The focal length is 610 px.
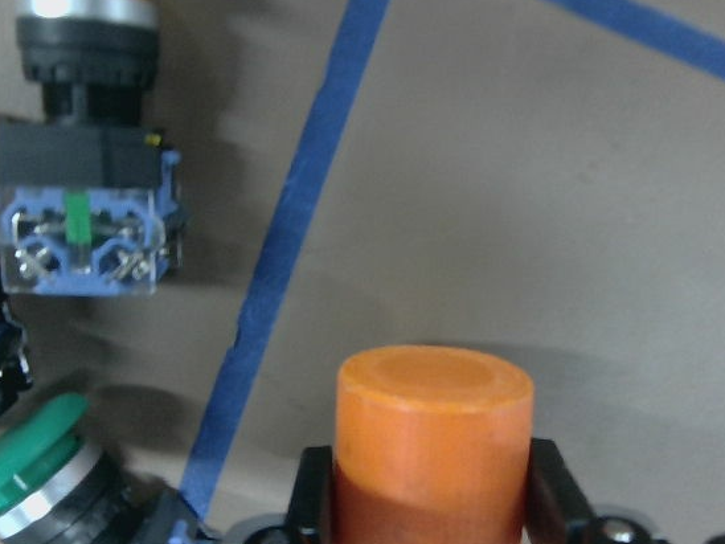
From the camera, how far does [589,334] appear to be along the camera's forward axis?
183 mm

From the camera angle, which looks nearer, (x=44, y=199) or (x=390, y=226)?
(x=44, y=199)

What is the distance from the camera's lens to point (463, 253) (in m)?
0.176

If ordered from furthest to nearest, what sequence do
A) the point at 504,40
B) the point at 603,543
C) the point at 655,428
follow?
the point at 655,428 > the point at 504,40 > the point at 603,543

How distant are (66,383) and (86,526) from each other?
43mm

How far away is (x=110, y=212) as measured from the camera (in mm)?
143

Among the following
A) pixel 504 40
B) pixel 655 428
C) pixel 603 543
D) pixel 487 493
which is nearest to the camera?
pixel 603 543

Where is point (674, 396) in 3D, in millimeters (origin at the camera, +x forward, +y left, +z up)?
(189, -97, -39)

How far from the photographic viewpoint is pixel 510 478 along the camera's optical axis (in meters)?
0.130

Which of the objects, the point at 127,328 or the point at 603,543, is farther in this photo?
the point at 127,328

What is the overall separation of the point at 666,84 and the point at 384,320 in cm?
10.5

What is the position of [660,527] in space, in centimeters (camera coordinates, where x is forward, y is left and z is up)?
(19.7, -9.6, -8.2)

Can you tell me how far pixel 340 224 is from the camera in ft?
0.565

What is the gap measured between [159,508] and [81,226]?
7.8 centimetres

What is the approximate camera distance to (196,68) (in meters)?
0.163

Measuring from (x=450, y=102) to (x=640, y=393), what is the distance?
10.6 cm

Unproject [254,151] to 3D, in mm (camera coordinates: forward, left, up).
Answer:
(167, 29, 33)

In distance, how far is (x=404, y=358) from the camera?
153 millimetres

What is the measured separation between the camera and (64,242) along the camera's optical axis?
14.3 centimetres

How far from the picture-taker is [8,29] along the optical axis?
160 millimetres

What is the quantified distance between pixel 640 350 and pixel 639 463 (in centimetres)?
3.7

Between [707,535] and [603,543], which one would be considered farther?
[707,535]

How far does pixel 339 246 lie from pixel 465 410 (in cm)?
6.7
